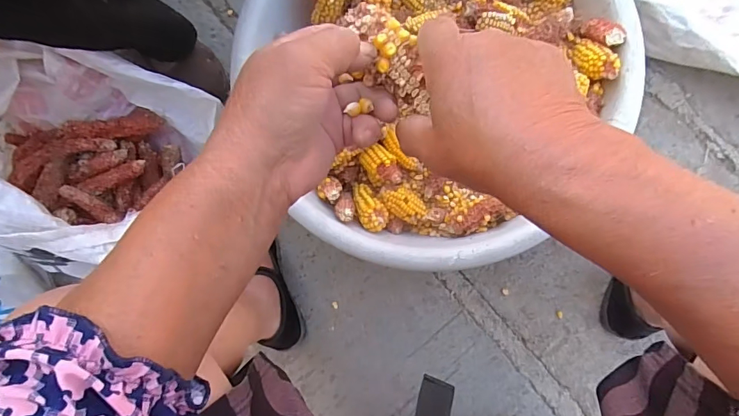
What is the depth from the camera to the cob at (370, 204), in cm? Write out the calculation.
Opposite edges: (353, 184), (384, 228)
True size across the line of sight ≈ 7.0 cm
Size in pixels = sqrt((384 - 353)^2 + (228 - 184)^2) = 54 px
Focal length ≈ 430 px
Depth = focal length * true size / size in pixels = 430 * 7.0 / 54 = 55.7 cm
